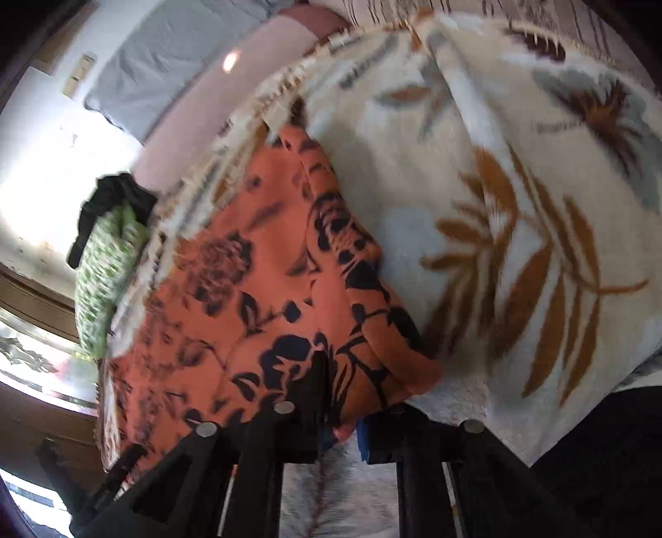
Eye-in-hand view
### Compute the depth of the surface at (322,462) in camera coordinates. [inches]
4.6

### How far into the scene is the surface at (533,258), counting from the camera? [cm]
7.7

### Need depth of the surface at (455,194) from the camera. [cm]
11.9

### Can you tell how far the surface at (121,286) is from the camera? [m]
0.561

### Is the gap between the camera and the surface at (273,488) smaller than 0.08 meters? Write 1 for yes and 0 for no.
1

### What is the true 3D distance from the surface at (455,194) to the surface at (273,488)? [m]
0.147

